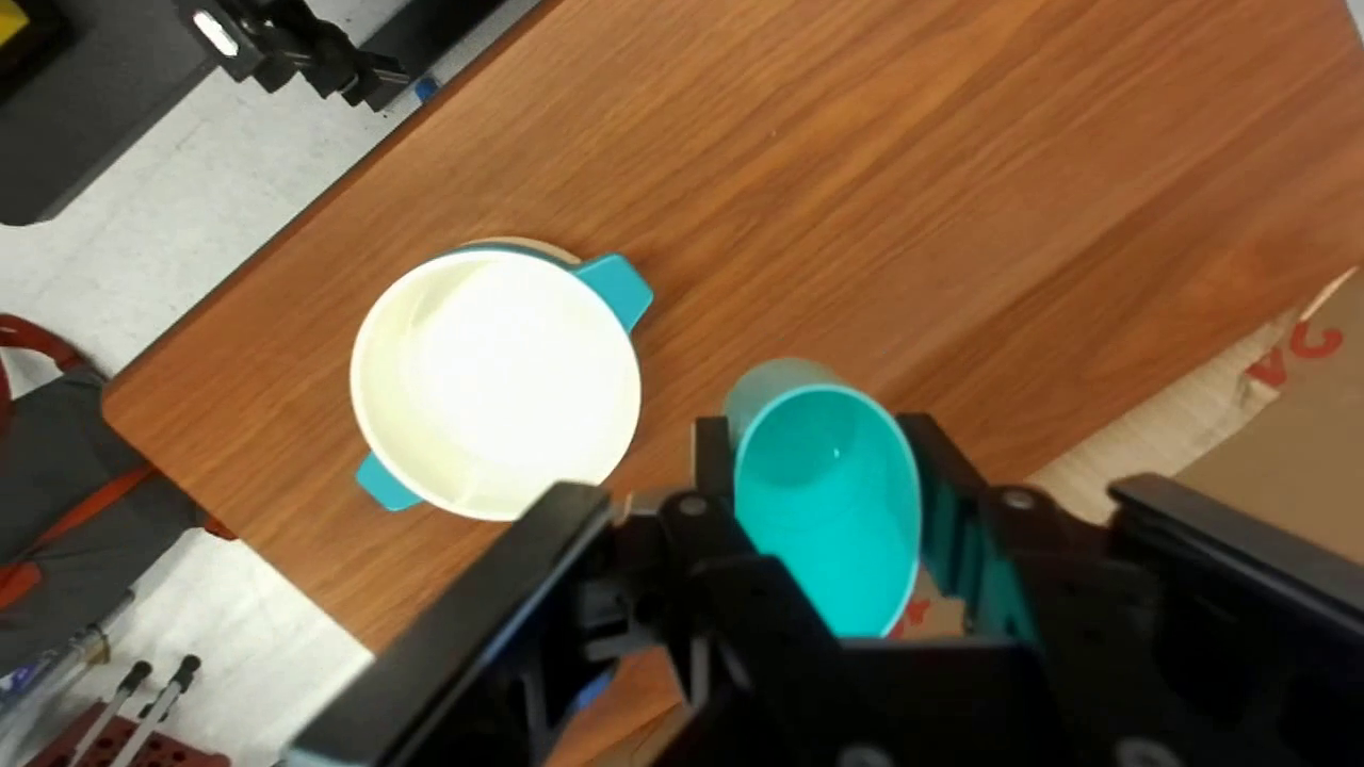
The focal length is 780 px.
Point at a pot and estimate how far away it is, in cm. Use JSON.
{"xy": [501, 385], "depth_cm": 40.1}
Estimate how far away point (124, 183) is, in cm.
100.2
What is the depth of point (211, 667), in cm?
132.7
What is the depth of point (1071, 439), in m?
0.428
